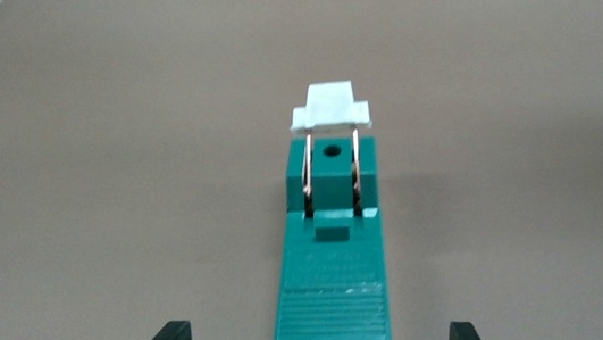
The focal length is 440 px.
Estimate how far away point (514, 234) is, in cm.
22.4
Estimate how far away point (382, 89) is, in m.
0.33
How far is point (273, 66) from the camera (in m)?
0.35
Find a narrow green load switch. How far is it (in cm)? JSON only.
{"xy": [333, 339], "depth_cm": 15.8}
